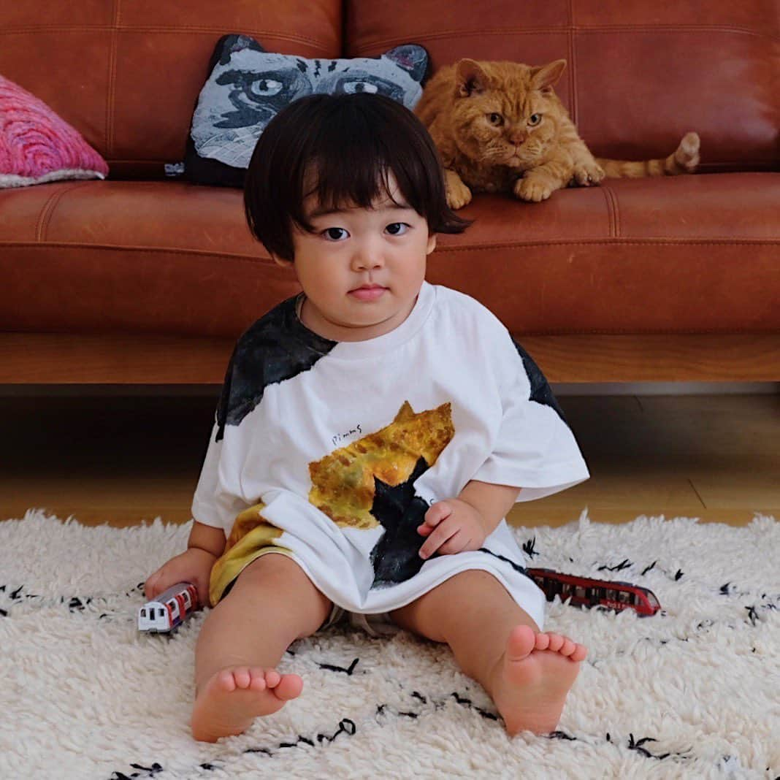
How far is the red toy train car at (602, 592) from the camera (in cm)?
160.1
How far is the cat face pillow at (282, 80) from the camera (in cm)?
212.3
